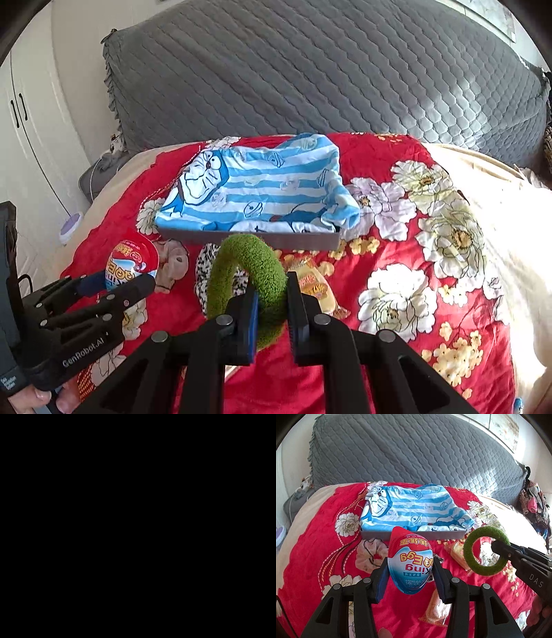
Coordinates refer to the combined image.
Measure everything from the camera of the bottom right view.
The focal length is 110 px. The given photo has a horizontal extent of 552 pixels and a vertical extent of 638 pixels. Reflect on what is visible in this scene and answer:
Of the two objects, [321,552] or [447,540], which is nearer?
[321,552]

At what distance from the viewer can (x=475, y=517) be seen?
0.386 meters

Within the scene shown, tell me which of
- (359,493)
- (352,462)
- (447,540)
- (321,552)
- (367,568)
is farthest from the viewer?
(352,462)

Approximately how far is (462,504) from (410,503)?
24.3 centimetres

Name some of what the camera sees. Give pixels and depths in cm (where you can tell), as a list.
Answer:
- egg (410, 562): 9.1 cm
- bedspread (319, 545)

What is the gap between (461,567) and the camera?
0.240m

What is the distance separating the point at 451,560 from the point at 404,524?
0.560 feet

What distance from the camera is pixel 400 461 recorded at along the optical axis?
1.671 feet

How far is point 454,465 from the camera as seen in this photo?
0.562 m

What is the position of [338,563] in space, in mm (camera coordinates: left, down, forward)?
(178, 74, 203)

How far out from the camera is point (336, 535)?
254 millimetres

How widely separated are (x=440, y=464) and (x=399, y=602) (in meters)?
0.705

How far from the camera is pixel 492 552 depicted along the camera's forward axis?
272 mm

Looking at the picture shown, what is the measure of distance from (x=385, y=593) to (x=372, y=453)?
2.134 feet

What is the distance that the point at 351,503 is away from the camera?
1.179 feet

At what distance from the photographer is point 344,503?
35.0cm

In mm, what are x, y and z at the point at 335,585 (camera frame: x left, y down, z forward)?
(62, 43, 61)

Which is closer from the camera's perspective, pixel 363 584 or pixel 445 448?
pixel 363 584
